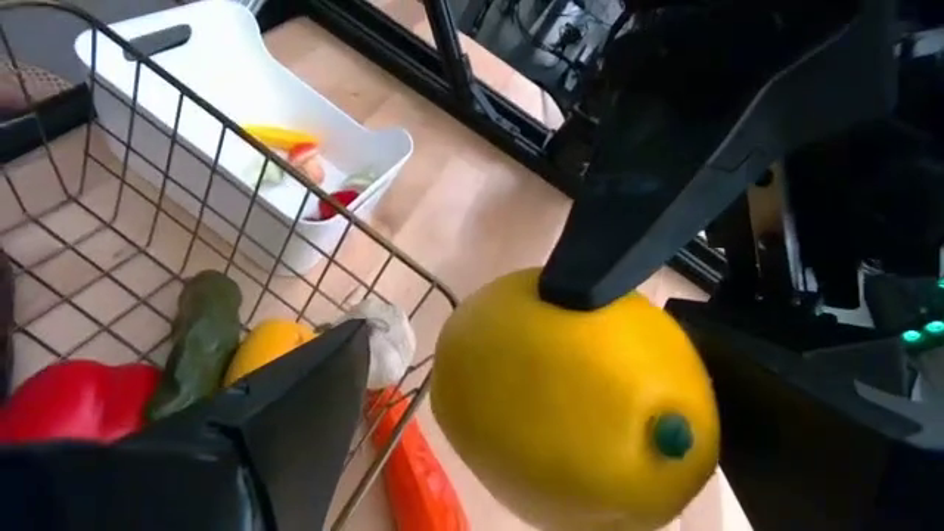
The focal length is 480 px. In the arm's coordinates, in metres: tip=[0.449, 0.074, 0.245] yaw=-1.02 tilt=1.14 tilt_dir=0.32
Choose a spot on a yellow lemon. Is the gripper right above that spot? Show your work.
Yellow lemon: at (574, 391)
Where the gripper would land: (516, 347)
Gap right in the image ≈ -0.003 m
Gap up in the image ≈ -0.022 m
Image right, in the arm's axes = (cos(yaw), sin(yaw)) = (cos(-1.02), sin(-1.02)) = (0.523, -0.852)
Image up, in the arm's axes = (-sin(yaw), cos(yaw)) = (0.852, 0.523)
Move = gap right × image right + gap up × image up = -0.003 × (0.523, -0.852) + (-0.022) × (0.852, 0.523) = (-0.020, -0.009) m
Target = tip + move = (0.449, 0.074) + (-0.020, -0.009) = (0.429, 0.065) m
Length of the move = √((-0.020)² + (-0.009)²) = 0.022 m
Lined up (within 0.02 m)? 0.022 ≥ 0.02, so no
